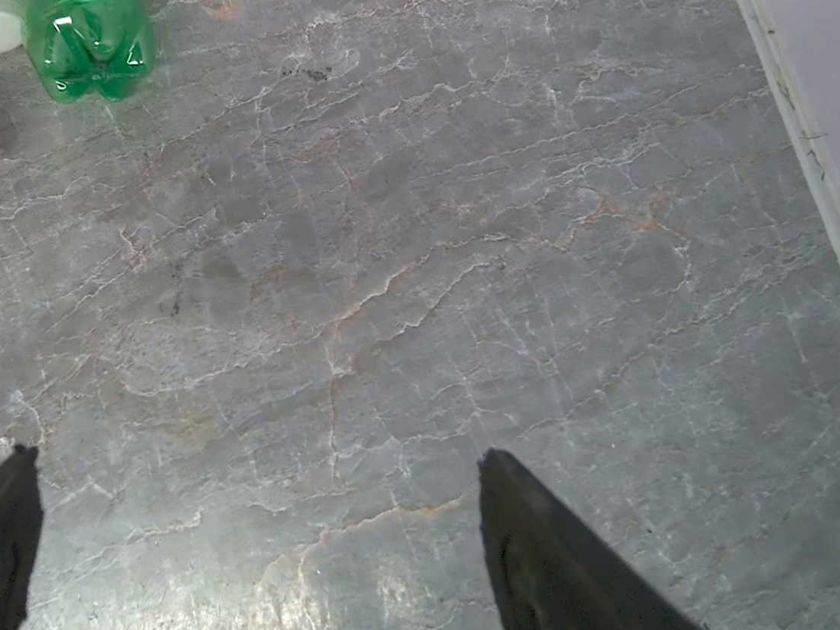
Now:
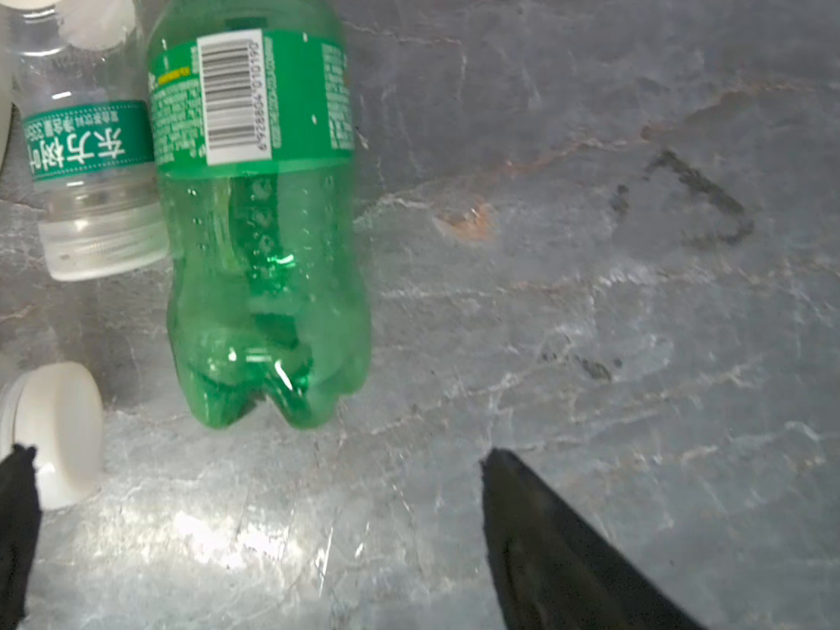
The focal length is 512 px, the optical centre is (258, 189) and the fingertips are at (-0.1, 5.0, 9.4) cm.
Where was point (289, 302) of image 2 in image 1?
out of view
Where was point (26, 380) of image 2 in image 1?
out of view
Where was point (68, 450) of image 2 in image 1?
out of view
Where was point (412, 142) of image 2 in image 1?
out of view
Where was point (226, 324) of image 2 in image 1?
[52, 11]
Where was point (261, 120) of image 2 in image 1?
out of view
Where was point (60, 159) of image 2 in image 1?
out of view
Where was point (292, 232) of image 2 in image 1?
out of view
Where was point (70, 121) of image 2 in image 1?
out of view
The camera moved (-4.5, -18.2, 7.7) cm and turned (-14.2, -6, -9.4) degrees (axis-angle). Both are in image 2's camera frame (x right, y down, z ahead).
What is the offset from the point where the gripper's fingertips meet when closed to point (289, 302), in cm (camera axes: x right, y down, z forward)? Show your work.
Match in image 1: out of view, so can't triangulate
Depth by eye ~ 13.6 cm
Right of the camera ~ 0.8 cm
Down from the camera ~ 2.8 cm
Offset = (right, down, depth) - fingertips = (0.8, 2.8, 13.6) - (-0.1, 5.0, 9.4) = (0.9, -2.2, 4.2) cm
Between the fingers? no
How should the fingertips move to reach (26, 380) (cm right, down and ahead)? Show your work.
Match in image 1: out of view, so can't triangulate
Depth by eye ~ 15.9 cm
Right of the camera ~ -7.2 cm
Down from the camera ~ 5.6 cm
Offset = (right, down, depth) - fingertips = (-7.2, 5.6, 15.9) - (-0.1, 5.0, 9.4) = (-7.1, 0.6, 6.5) cm
Between the fingers? no
